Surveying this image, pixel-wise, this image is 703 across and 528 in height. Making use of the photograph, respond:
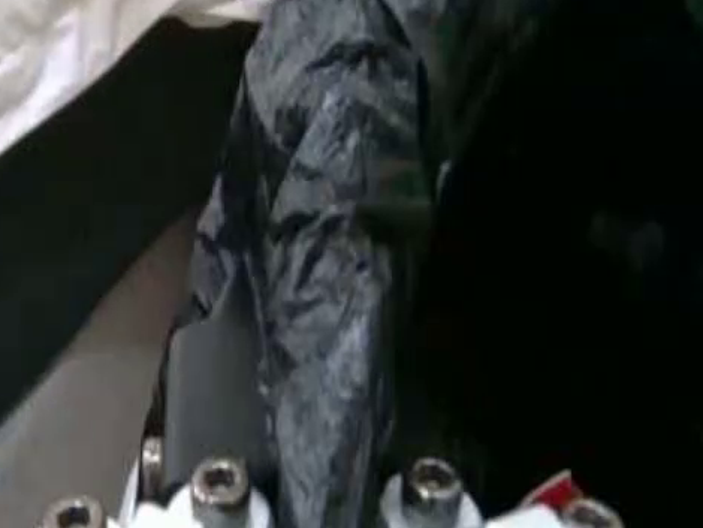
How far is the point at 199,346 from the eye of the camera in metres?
0.115

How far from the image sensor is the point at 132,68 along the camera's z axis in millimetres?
590

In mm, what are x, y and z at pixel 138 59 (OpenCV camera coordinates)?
(-179, -130, 601)

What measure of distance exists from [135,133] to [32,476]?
0.771 feet

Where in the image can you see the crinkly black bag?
(334, 266)

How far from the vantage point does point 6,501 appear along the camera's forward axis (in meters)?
0.448

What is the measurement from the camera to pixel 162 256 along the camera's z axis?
67.1cm

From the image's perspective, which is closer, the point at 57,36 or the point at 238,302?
the point at 238,302

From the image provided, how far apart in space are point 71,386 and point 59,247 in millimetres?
86

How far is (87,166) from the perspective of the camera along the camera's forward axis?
21.21 inches

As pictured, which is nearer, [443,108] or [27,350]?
[443,108]

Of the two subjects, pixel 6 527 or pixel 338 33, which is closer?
pixel 338 33

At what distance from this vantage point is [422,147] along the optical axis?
0.123 metres

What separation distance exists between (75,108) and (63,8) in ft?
0.248

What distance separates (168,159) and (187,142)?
0.134 ft

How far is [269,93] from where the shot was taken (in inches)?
4.96

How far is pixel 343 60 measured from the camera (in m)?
0.123

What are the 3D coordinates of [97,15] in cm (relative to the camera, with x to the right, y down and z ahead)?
(-17.2, -12.8, 48.3)
